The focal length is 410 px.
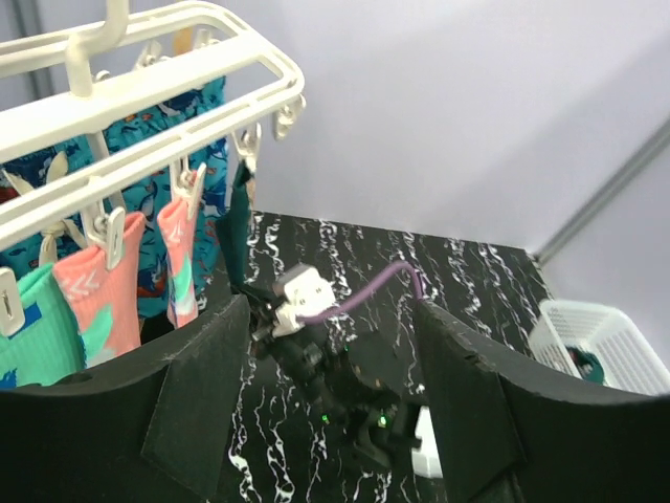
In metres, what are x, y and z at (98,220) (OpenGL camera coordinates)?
(-0.150, 0.022, -0.256)

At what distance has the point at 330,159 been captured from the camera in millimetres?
840

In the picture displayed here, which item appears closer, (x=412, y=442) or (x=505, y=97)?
(x=412, y=442)

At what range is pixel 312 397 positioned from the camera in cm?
42.7

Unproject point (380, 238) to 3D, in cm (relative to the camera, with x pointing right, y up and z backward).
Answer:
(10.6, 4.1, -99.0)

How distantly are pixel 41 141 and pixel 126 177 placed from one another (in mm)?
50

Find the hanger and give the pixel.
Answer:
(242, 53)

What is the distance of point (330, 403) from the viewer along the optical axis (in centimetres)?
41.7

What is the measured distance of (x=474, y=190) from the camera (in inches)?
37.76

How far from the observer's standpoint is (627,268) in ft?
3.103

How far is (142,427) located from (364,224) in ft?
3.099

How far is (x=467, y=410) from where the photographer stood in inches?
3.64

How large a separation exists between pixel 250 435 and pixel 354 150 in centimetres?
55.5

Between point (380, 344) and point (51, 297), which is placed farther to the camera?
point (380, 344)

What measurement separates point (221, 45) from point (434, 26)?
0.455 meters

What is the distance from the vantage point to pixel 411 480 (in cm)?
62.9

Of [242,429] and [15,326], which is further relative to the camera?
[242,429]

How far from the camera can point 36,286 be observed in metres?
0.244
